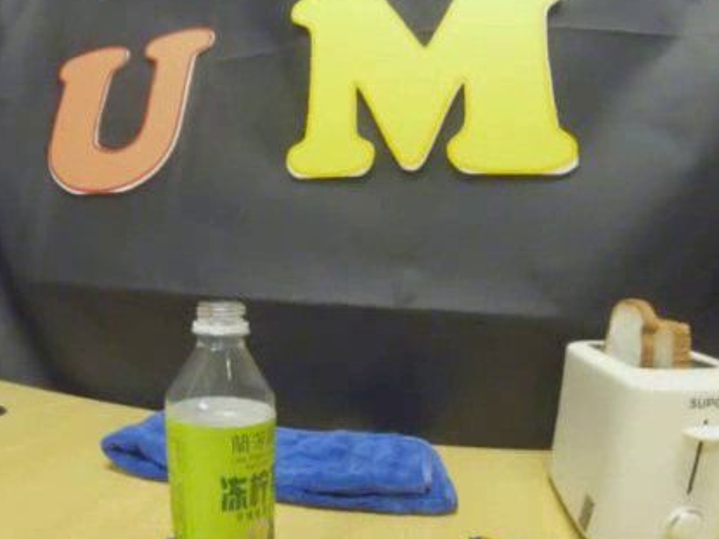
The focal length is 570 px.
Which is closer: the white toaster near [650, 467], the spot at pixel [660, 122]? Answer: white toaster near [650, 467]
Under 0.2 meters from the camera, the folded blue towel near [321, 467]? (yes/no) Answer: No.
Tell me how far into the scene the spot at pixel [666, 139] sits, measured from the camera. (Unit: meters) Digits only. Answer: 0.532
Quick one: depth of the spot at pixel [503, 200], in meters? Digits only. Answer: 0.602
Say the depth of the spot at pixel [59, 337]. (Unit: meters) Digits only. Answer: 0.797
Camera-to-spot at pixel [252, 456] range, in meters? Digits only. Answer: 0.266
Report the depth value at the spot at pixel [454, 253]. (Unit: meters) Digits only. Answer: 0.615
